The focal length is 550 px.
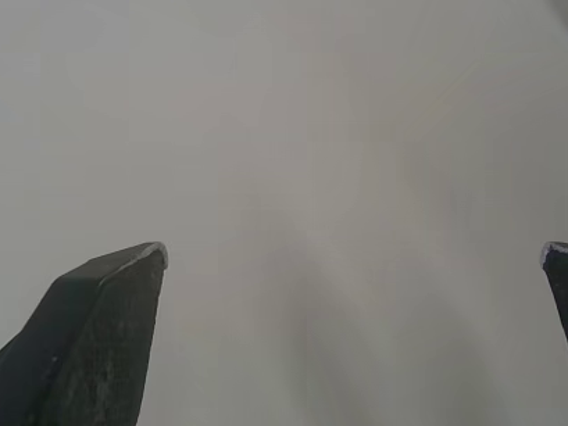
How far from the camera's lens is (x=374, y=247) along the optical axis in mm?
150

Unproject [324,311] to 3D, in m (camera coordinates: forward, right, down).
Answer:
(0.149, 0.011, 0.027)

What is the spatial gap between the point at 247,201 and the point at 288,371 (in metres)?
0.051

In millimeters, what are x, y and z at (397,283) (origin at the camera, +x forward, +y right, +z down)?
(145, 31, 19)

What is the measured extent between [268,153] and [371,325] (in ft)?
0.199

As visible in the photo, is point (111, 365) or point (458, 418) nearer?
point (111, 365)

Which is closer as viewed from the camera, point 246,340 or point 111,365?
point 111,365

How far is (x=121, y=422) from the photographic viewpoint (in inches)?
3.05

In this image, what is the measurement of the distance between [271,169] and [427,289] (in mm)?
58

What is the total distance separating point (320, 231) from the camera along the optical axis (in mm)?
156

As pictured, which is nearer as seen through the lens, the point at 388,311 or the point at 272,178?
the point at 388,311

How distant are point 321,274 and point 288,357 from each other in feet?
0.080

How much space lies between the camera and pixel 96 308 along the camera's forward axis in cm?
7.1

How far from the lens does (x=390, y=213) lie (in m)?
0.152

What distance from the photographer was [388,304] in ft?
0.474

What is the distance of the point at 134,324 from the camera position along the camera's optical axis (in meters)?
0.084

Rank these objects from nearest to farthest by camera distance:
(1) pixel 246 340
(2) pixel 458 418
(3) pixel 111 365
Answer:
(3) pixel 111 365
(2) pixel 458 418
(1) pixel 246 340

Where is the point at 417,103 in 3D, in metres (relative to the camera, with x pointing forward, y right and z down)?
(0.159, 0.040, -0.033)

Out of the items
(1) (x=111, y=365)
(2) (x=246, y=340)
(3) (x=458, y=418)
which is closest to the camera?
(1) (x=111, y=365)

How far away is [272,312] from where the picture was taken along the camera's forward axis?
15.3cm

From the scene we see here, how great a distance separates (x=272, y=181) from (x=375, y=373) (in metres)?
0.063

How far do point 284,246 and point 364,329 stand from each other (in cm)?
3.3

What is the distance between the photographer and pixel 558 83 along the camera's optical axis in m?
0.149
